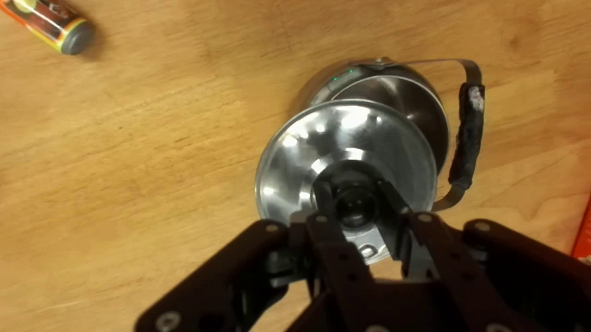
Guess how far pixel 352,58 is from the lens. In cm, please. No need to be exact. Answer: ~27 cm
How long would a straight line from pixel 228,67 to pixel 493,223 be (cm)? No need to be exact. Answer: ~21 cm
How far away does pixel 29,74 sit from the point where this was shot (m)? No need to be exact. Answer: ~0.25 m
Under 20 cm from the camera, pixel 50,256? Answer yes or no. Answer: no
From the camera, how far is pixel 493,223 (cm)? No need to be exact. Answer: ~12 cm
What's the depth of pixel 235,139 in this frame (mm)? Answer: ~286 mm
